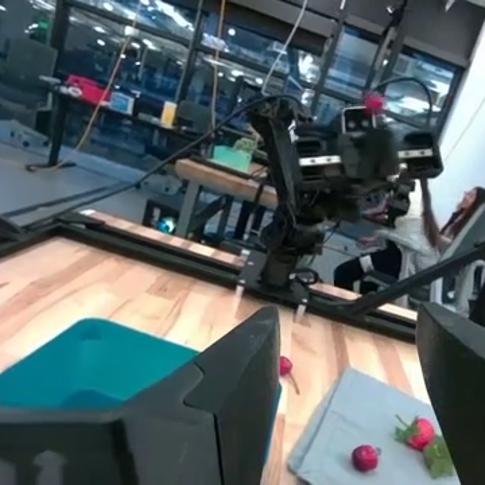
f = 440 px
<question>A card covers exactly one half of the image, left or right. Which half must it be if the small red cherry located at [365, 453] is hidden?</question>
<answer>right</answer>
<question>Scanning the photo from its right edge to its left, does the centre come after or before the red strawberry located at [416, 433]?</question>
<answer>after</answer>
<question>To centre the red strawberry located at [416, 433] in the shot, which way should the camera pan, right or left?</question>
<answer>right</answer>
